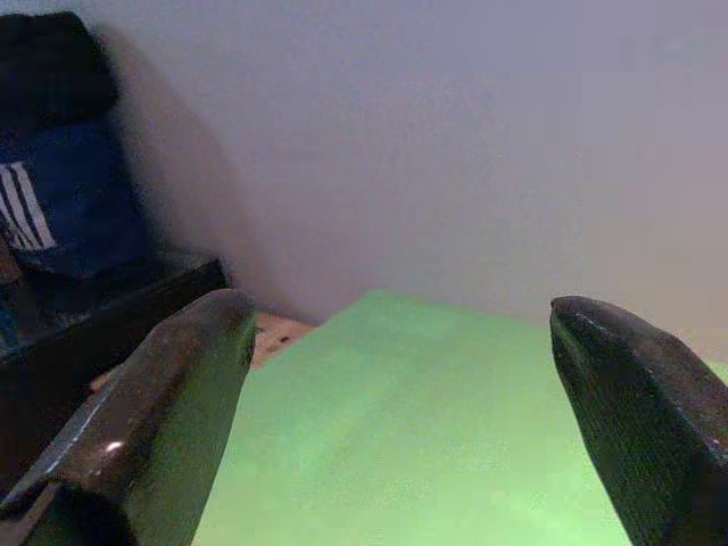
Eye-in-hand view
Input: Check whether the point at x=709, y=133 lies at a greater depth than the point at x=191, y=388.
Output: yes
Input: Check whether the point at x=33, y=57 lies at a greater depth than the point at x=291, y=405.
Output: yes
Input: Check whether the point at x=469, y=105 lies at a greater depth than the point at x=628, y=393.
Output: yes
